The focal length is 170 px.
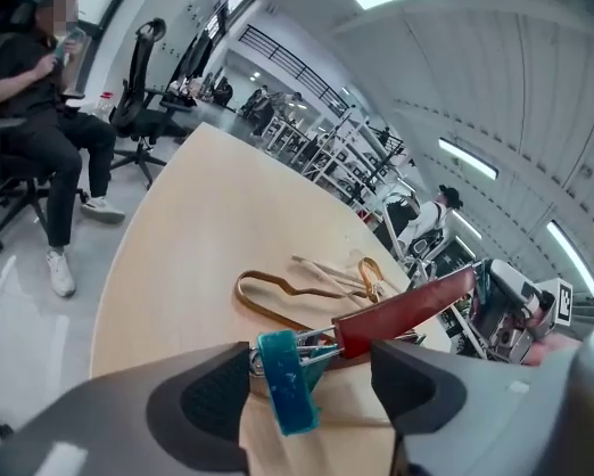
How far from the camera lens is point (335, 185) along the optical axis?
344.4 cm

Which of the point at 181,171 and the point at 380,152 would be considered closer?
the point at 181,171

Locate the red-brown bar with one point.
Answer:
(409,308)

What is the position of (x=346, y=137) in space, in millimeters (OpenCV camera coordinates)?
(905, -1933, 2998)

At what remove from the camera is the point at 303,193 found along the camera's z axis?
25.16 inches

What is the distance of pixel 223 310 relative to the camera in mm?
140

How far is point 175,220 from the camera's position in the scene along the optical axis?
183 millimetres

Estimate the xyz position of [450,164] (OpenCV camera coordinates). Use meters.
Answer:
(3.364, -1.756, 2.936)

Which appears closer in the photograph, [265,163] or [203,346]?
[203,346]

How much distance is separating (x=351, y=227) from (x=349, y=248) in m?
0.246

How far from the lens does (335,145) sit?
10.474 feet

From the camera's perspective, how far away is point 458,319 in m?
1.730

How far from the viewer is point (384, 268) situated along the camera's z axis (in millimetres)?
581

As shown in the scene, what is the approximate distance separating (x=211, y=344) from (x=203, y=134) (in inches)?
23.25

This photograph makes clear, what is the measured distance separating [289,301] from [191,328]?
0.109 m

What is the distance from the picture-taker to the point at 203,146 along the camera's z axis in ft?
1.325

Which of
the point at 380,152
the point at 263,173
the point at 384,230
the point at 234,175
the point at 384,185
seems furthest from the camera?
the point at 384,185

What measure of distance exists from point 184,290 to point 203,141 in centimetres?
46.4
